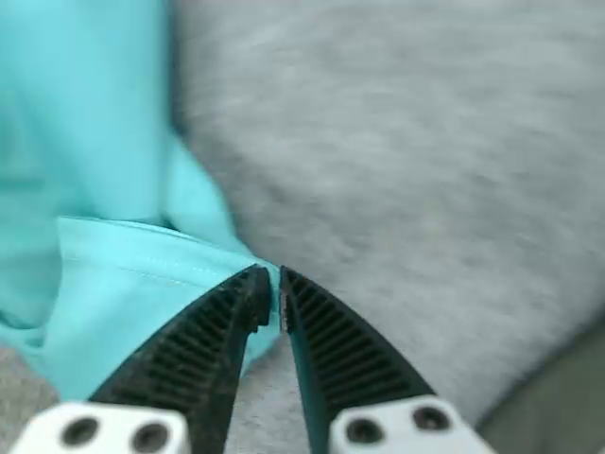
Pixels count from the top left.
(1) Where along the depth axis is the spot at (554, 254), counting from the camera, in m? Tell me briefly.
Solution: 0.194 m from the camera.
(2) How far does the camera sit from the spot at (348, 436), in m? Tell me briefly.
Solution: Estimated at 0.074 m.
(3) Could you check if the spot at (217, 116) is closer to the camera than 0.08 m? Answer yes or no.
Solution: No
